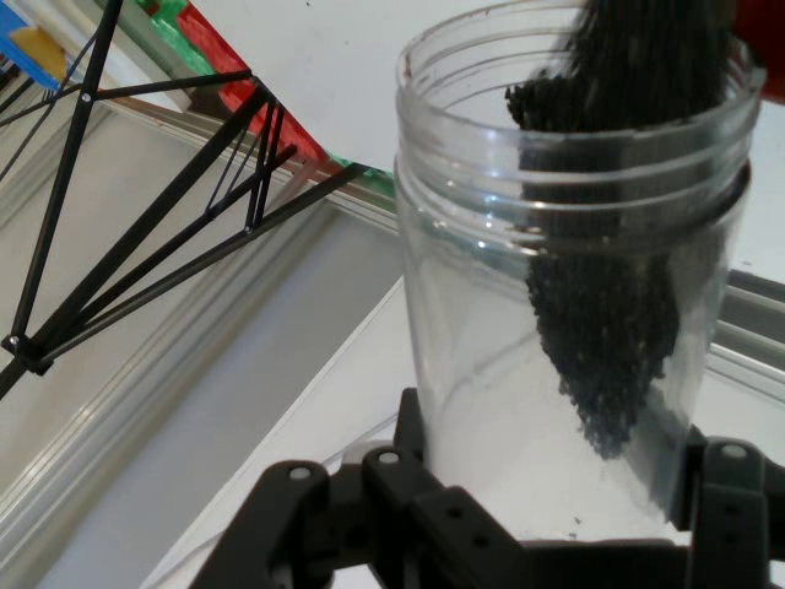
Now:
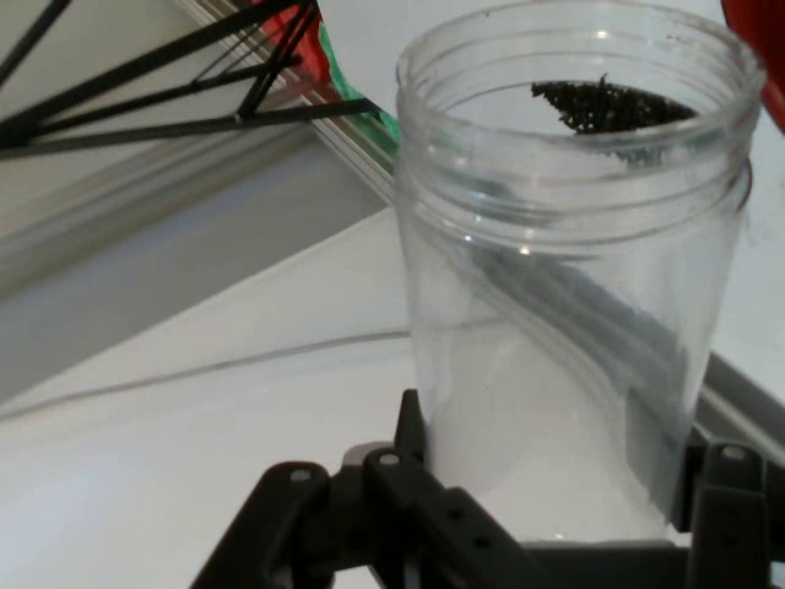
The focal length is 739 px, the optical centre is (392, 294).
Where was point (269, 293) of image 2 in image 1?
[343, 376]
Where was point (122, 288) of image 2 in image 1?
[216, 422]
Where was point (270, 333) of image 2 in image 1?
[357, 413]
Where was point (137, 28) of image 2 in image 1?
[156, 178]
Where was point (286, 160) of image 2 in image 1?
[318, 242]
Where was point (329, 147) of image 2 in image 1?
[350, 214]
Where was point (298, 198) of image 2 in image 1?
[340, 273]
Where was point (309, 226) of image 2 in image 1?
[358, 296]
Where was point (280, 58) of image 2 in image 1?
[265, 161]
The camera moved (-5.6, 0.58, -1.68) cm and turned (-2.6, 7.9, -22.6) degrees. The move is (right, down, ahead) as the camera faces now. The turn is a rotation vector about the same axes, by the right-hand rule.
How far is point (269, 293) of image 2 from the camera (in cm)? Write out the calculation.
Same point in image 1: (343, 376)
Lens distortion: small
With the camera's turn undone = (343, 376) rotated by (2.6, -7.9, 22.6) degrees = (220, 299)
Parallax in x = 220 - 269 = -49 px
Pixels from centre = 220 - 392 = -172 px
Depth = (focal length * move right - pixels from centre * move ahead) / parallax = (739 * (-5.6) - (-172) * (-1.68)) / (-49) = (-4138.4 - 288.96) / (-49) = -4427.36 / (-49) = 90.4 cm
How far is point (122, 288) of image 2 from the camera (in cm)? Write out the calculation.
Same point in image 1: (216, 422)
Lens distortion: small
With the camera's turn undone = (216, 422) rotated by (2.6, -7.9, 22.6) degrees = (76, 293)
Parallax in x = 76 - 122 = -46 px
Pixels from centre = 76 - 392 = -316 px
Depth = (focal length * move right - pixels from centre * move ahead) / parallax = (739 * (-5.6) - (-316) * (-1.68)) / (-46) = (-4138.4 - 530.88) / (-46) = -4669.28 / (-46) = 101.5 cm
